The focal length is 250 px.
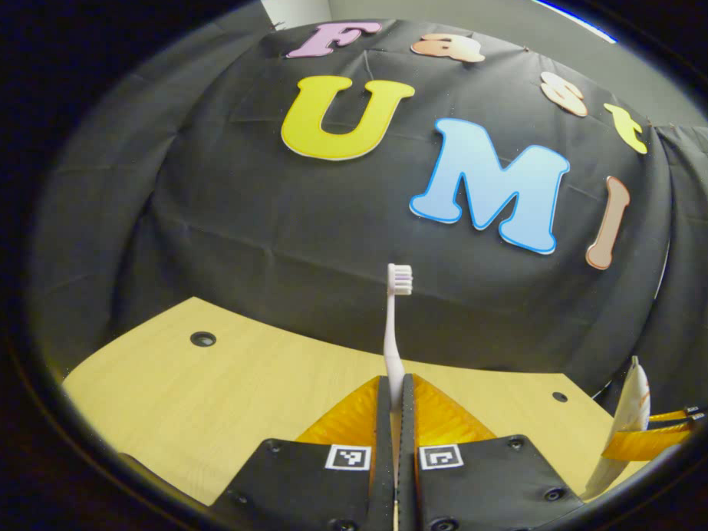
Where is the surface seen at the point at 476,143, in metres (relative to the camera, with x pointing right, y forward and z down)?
(0.252, 0.421, -0.305)

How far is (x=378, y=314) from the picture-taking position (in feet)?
1.835

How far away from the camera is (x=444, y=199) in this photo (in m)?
0.473

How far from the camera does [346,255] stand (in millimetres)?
546

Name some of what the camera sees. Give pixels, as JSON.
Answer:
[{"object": "tube", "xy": [633, 403]}, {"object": "white toothbrush", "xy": [391, 335]}]

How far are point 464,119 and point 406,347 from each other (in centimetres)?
63.7

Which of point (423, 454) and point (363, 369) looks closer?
point (423, 454)

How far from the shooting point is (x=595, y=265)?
0.378m

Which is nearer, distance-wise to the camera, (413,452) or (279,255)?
(413,452)

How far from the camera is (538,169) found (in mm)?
407

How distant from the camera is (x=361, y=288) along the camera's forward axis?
0.555 metres

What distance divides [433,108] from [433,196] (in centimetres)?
24.1

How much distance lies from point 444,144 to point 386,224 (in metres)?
0.240

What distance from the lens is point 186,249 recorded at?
59.7 centimetres

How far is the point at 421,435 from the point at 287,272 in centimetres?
53.6

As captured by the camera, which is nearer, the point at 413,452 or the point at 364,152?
the point at 413,452

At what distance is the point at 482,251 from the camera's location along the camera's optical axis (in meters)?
0.489

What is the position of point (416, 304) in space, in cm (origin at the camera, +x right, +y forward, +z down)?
(14.1, 54.2, 10.1)
